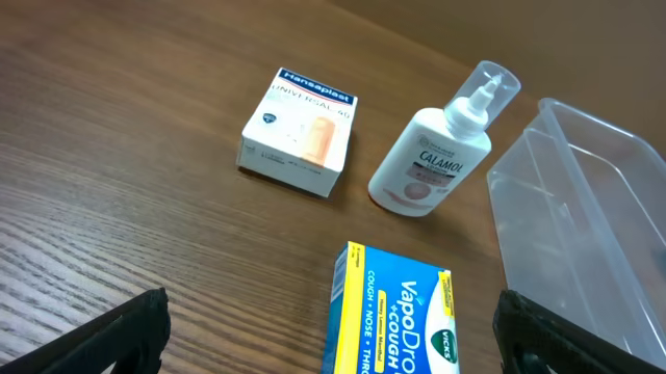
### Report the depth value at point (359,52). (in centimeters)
Point (359,52) sits about 47.5 cm away.

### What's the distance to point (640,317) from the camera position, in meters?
The camera is 0.176 m from point (640,317).

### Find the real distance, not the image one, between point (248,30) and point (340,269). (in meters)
0.330 m or so.

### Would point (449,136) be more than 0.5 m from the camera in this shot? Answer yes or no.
No.

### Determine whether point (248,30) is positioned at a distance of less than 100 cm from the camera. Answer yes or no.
Yes.

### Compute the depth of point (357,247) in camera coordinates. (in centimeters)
It's 23.2 cm away.

